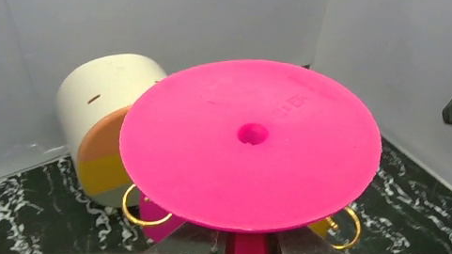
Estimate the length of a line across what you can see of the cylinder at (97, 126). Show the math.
Actual size ≈ 23.9 cm
Opposite edges: (80, 182), (121, 54)
Apparent size = √((121 - 80)² + (182 - 54)²) = 134 px
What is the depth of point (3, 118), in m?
0.705
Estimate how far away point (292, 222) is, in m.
0.087
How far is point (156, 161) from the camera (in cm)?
9.7
